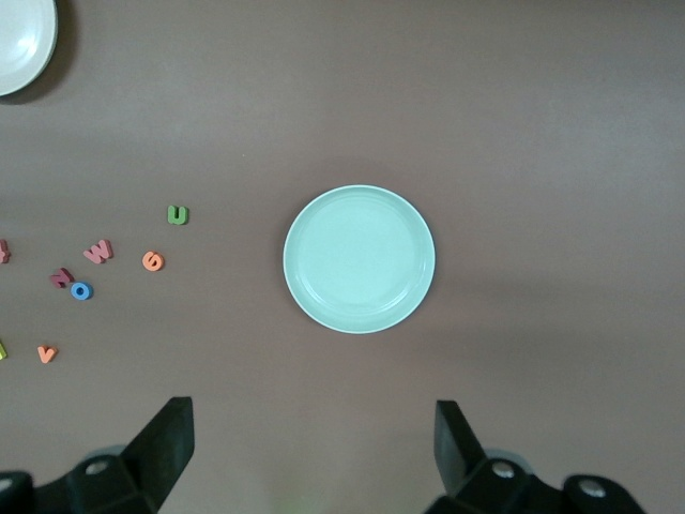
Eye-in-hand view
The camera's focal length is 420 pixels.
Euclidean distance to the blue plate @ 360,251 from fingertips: 0.40 m
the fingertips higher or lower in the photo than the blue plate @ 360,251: lower
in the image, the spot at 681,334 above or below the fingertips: above
